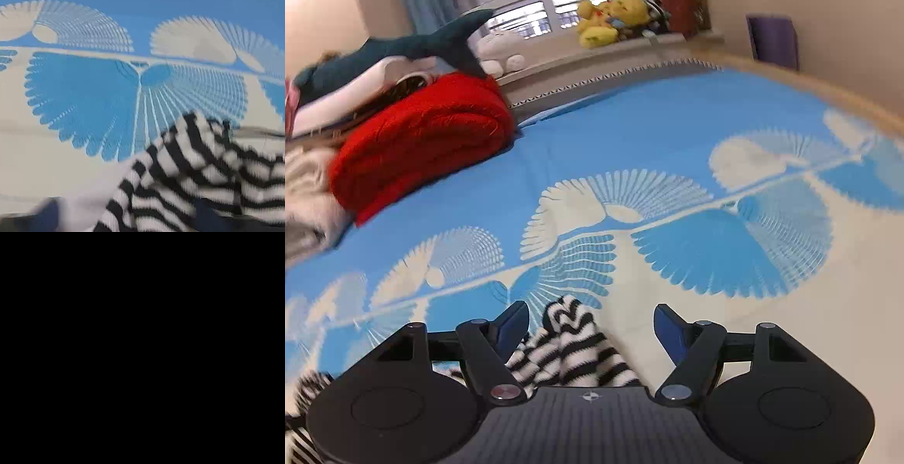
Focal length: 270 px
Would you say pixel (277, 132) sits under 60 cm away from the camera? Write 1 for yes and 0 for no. 1
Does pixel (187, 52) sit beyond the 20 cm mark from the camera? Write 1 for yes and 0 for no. 1
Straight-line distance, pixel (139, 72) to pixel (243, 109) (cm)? 14 cm.
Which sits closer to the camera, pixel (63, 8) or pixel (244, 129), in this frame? Pixel (244, 129).
